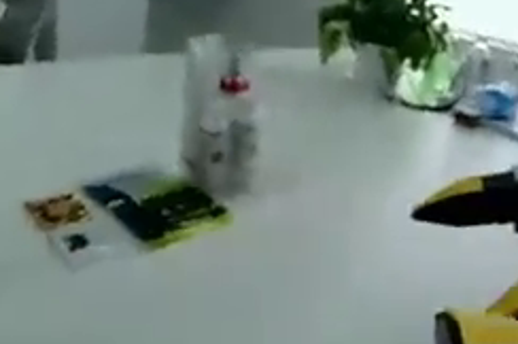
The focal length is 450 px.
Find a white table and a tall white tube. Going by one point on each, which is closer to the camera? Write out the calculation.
White table: at (145, 328), depth ≈ 31.7 cm
Tall white tube: at (202, 107), depth ≈ 51.4 cm
Comparison: 31.7 < 51.4
Closer: white table
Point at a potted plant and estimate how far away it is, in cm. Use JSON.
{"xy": [383, 24], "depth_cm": 112.8}
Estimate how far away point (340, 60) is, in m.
1.58
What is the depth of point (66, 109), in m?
0.81
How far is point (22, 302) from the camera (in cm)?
32.5
